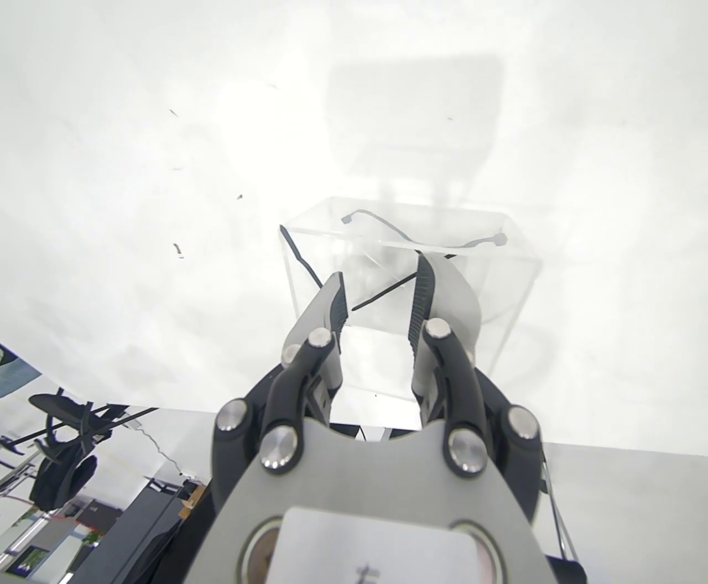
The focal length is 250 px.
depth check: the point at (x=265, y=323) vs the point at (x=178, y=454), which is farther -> the point at (x=178, y=454)
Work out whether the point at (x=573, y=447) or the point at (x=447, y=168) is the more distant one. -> the point at (x=573, y=447)
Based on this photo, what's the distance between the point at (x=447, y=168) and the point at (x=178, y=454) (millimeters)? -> about 4323 millimeters
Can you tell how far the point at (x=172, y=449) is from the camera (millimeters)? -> about 2925 millimeters
